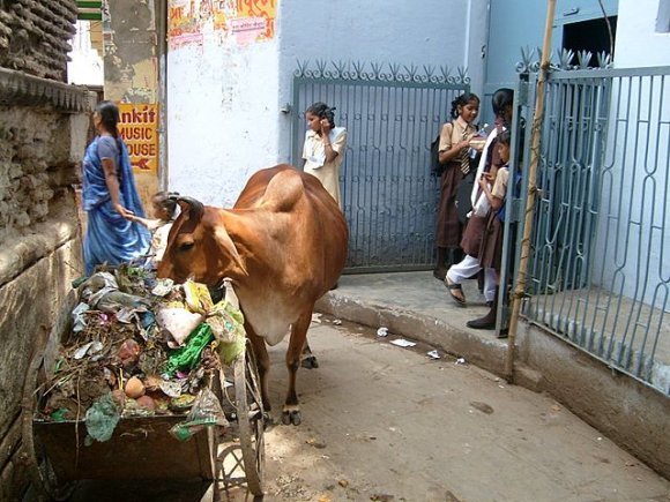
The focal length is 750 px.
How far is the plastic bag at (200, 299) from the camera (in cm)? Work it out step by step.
Opposite edges: (187, 280), (207, 314)
Physical span ≈ 16.3 cm
Span in pixels = √((207 - 187)² + (314 - 280)²) = 39 px
Distance = focal length · physical span / span in pixels = 750 · 16.3 / 39 = 313.5 cm
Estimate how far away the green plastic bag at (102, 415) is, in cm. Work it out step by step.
Opposite edges: (112, 392), (87, 444)
Physical span ≈ 19.8 cm
Span in pixels = √((112 - 87)² + (444 - 392)²) = 58 px
Distance = focal length · physical span / span in pixels = 750 · 19.8 / 58 = 256.0 cm
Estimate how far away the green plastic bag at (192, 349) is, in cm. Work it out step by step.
Opposite edges: (163, 373), (212, 332)
Physical span ≈ 24.2 cm
Span in pixels = √((212 - 163)² + (373 - 332)²) = 64 px
Distance = focal length · physical span / span in pixels = 750 · 24.2 / 64 = 283.6 cm
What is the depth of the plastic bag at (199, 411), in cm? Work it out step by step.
Opposite edges: (169, 430), (224, 412)
Physical span ≈ 19.8 cm
Span in pixels = √((224 - 169)² + (430 - 412)²) = 58 px
Distance = focal length · physical span / span in pixels = 750 · 19.8 / 58 = 256.0 cm
